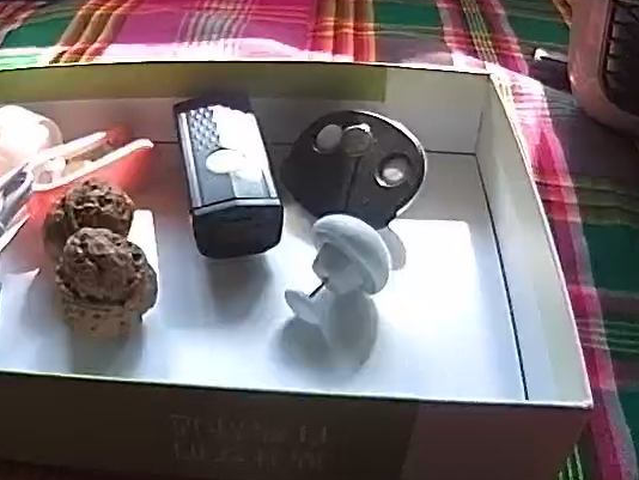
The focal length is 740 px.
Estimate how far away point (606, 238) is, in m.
0.225
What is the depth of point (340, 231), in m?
0.193
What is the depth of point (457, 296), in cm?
20.7
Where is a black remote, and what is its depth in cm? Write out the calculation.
Location: (230, 183)
Opposite edges: (187, 182), (269, 169)
Apparent size = sqrt((269 - 187)^2 + (182 - 169)^2) = 83 px
Real size: about 2.5 cm
Depth = focal length * real size / apparent size = 740 * 2.5 / 83 = 22.3 cm
